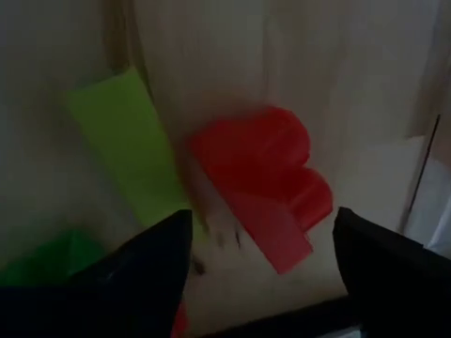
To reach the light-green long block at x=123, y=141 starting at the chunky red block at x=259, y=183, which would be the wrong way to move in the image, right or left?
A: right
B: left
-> A
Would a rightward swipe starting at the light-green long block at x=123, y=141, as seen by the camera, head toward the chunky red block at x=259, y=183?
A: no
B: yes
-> B
